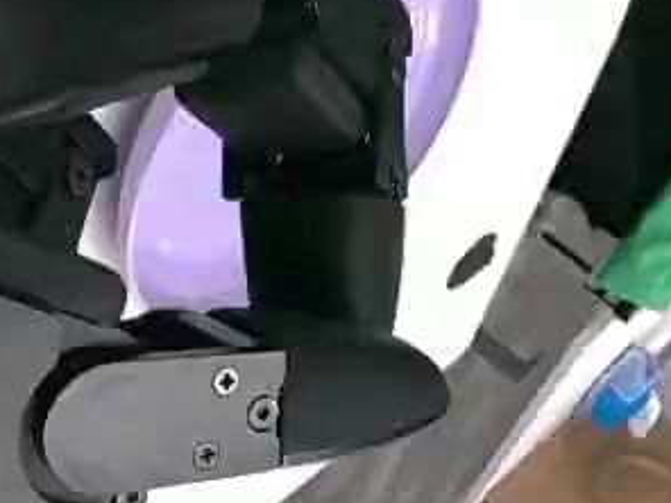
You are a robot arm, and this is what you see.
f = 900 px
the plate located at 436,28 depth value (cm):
40.0
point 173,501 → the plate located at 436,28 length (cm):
35.5
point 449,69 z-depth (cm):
41.7
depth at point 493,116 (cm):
57.2
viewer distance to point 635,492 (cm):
134.8
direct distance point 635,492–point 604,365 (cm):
23.6
